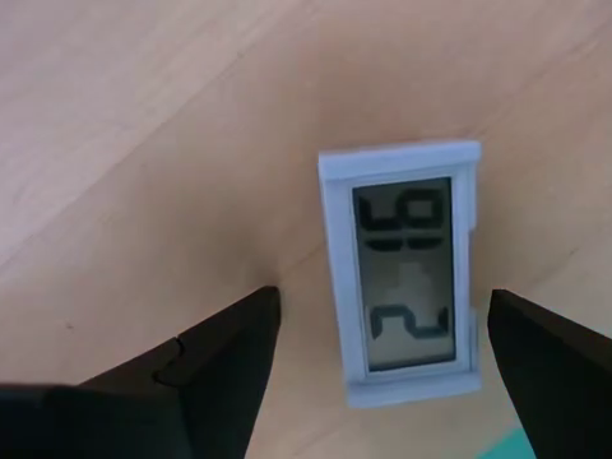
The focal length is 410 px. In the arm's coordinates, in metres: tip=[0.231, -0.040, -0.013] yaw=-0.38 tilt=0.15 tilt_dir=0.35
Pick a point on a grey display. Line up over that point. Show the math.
Grey display: pixel (406, 276)
Going straight down, the gripper lands at: (381, 305)
Gap right in the picture ~ 0.004 m
Gap up in the picture ~ 0.011 m
Picture right, in the arm's axes = (cos(yaw), sin(yaw)) = (cos(-0.38), sin(-0.38)) = (0.929, -0.371)
Picture up, in the arm's axes = (-sin(yaw), cos(yaw)) = (0.371, 0.929)
Move = gap right * picture right + gap up * picture up = 0.004 * (0.929, -0.371) + 0.011 * (0.371, 0.929) = (0.008, 0.009) m
Goal = tip + move = (0.231, -0.040) + (0.008, 0.009) = (0.239, -0.031) m
Distance to move = sqrt(0.008**2 + 0.009**2) = 0.012 m
Already lined up (within 0.02 m)? 0.012 < 0.02, so yes
